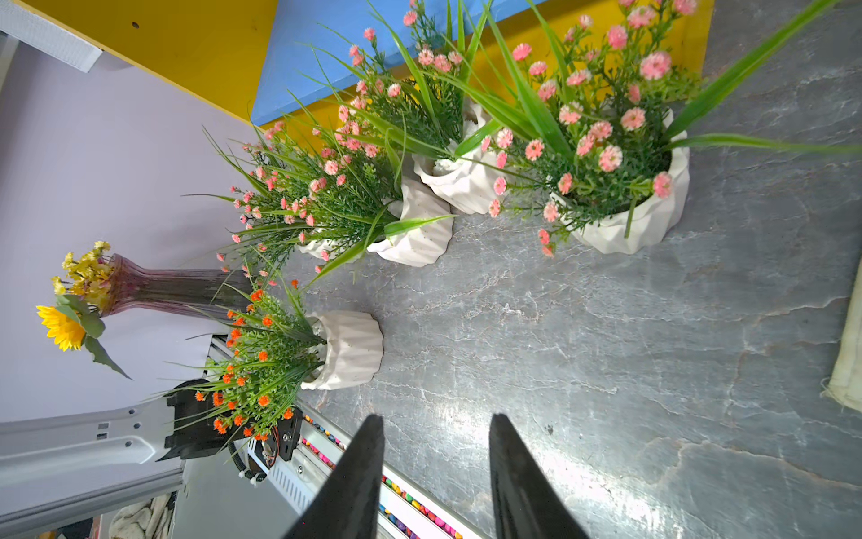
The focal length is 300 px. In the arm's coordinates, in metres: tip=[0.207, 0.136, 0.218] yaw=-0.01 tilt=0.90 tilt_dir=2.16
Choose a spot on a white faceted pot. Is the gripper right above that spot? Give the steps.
White faceted pot: at (462, 186)
Going straight down, the gripper lands at: (574, 377)
Offset right in the image ≈ -0.071 m
Offset up in the image ≈ 0.161 m
Image right, in the arm's axes = (cos(yaw), sin(yaw)) = (cos(-0.01), sin(-0.01)) = (1.000, -0.010)
Image up, in the arm's axes = (-sin(yaw), cos(yaw)) = (0.010, 1.000)
Move = offset right × image right + offset up × image up = -0.071 × (1.000, -0.010) + 0.161 × (0.010, 1.000) = (-0.069, 0.162) m
New position = tip + move = (0.207, 0.136) + (-0.069, 0.162) = (0.138, 0.298) m
Distance to move = √((-0.069)² + 0.162²) = 0.176 m
Lined up (within 0.02 m)? 0.176 ≥ 0.02, so no
